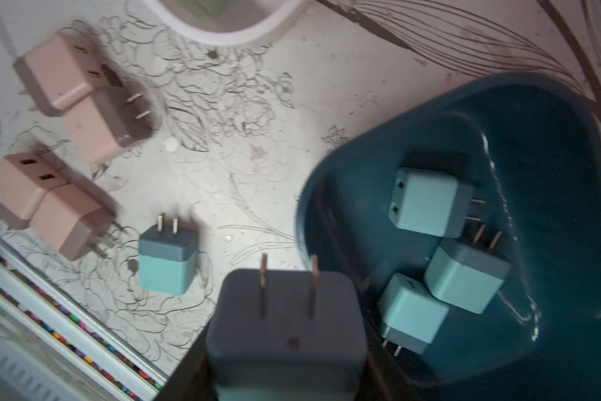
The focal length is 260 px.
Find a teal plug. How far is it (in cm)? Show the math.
Position in the image: (287, 336)
Endpoints: (206, 337), (366, 337)
Span in pixels = 366 - 206 = 160 px
True span ≈ 4.1 cm
Distance = focal length × true span / span in pixels = 260 × 4.1 / 160 = 6.7 cm
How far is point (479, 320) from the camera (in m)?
0.227
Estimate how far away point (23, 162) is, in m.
0.210
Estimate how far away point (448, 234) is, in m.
0.186
